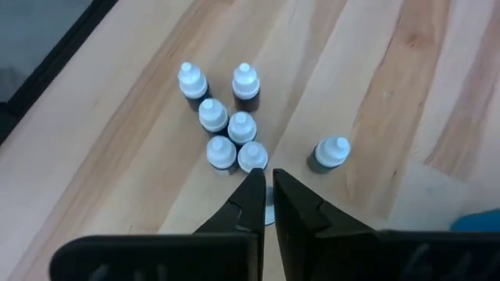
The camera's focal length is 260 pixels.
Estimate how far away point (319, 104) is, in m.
0.193
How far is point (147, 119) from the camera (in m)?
0.194
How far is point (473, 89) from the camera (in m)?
0.193
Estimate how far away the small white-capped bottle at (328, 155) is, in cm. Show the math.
True size ≈ 1.7 cm
Opposite edges: (320, 140), (335, 166)
Size in pixels = √((335 - 320)² + (166 - 140)²) = 30 px
Distance from the camera = focal length × true size / size in pixels = 260 × 1.7 / 30 = 14.7 cm
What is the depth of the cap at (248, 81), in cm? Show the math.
True size ≈ 1.7 cm
Opposite edges: (232, 81), (258, 81)
Size in pixels = 258 - 232 = 26 px
Distance from the camera = focal length × true size / size in pixels = 260 × 1.7 / 26 = 17.0 cm
